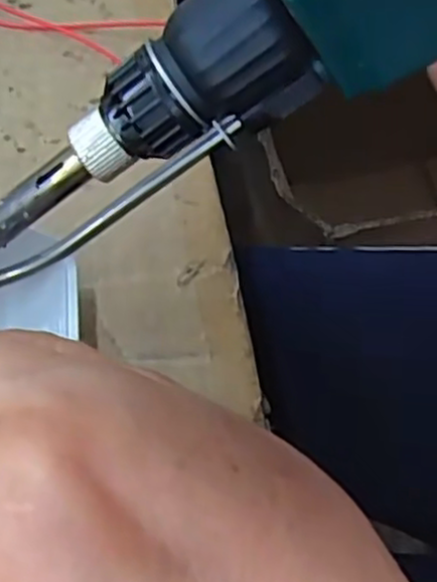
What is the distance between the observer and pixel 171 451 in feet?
0.33

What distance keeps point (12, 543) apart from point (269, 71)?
8.8 cm

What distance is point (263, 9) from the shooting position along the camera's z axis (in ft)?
0.42

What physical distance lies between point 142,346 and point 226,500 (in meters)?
0.09

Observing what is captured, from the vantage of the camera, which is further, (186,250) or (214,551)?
(186,250)

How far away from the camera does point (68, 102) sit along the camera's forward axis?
222 mm

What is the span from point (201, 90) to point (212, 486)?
69 millimetres

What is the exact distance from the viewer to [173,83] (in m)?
0.13

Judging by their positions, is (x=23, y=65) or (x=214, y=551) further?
(x=23, y=65)

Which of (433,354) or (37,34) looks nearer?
(37,34)

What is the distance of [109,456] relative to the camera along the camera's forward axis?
96 millimetres

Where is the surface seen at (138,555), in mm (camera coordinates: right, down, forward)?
(-10, 34, 95)

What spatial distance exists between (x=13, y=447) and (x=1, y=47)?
169 mm

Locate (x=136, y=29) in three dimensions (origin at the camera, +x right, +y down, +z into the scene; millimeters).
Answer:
(-25, -79, 228)

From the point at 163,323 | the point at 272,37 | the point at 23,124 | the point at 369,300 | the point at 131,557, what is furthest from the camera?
the point at 369,300

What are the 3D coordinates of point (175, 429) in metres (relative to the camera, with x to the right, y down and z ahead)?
(-0.006, 0.019, 0.104)

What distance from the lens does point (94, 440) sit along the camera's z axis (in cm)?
9.5

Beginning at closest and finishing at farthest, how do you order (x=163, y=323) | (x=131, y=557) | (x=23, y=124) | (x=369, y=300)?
(x=131, y=557) → (x=163, y=323) → (x=23, y=124) → (x=369, y=300)

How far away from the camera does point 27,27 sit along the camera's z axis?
0.23 metres

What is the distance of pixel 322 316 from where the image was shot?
383mm

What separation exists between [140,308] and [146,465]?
10.1 cm

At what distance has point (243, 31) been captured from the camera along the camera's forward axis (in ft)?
0.42
